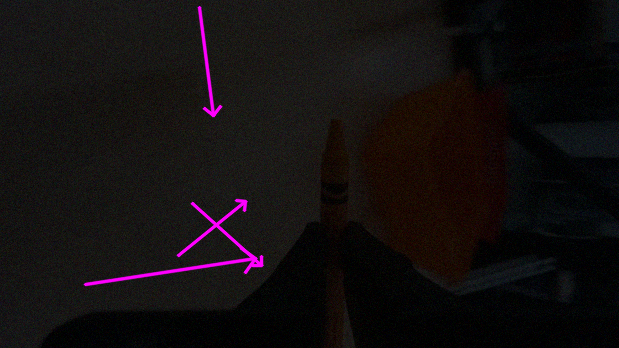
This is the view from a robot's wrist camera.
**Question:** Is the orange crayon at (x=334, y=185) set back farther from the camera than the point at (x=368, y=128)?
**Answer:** No.

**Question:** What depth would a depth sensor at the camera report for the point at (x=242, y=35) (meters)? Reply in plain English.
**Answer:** About 0.169 meters from the camera.

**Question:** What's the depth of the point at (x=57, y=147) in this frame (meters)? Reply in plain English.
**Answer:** I'd say 0.113 meters.

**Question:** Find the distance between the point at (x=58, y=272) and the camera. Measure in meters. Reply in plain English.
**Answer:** I'd say 0.115 meters.

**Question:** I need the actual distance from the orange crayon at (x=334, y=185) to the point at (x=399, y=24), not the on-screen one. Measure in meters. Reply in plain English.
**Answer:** 0.257 meters or so.

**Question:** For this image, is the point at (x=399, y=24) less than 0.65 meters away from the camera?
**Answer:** Yes.

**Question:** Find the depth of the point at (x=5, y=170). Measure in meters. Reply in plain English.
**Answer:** The camera is 0.103 meters from the point at (x=5, y=170).

